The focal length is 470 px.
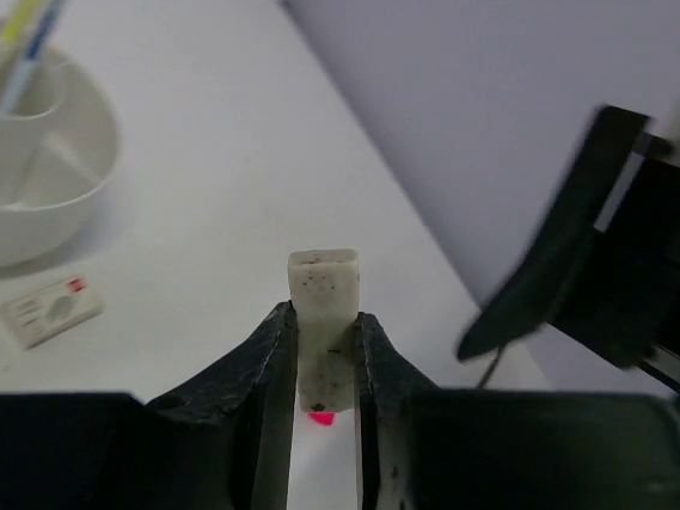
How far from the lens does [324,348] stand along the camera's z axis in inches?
5.67

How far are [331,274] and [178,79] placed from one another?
1.629 ft

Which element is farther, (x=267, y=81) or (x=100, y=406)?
(x=267, y=81)

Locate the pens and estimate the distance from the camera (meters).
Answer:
[17,37], 0.271 meters

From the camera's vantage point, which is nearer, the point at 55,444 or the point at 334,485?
the point at 55,444

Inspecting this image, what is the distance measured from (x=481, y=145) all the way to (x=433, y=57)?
156 mm

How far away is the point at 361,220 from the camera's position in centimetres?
66.0

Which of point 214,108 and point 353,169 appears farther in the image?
point 353,169

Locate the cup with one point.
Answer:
(96, 158)

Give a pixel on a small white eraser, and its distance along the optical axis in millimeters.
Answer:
[323,276], 136 millimeters

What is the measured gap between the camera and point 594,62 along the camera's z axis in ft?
2.058

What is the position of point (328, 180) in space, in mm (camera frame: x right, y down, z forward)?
(-16, -102, 653)

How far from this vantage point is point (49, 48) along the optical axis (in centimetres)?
32.2

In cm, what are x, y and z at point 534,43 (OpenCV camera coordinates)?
(27.4, -29.7, 65.9)

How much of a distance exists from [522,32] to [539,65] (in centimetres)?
5.1

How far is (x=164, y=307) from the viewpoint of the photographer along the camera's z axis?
39.1 centimetres

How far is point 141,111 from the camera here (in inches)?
19.02

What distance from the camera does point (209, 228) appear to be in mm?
466

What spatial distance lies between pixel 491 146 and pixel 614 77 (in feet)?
0.597

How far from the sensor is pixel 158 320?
38.1 cm
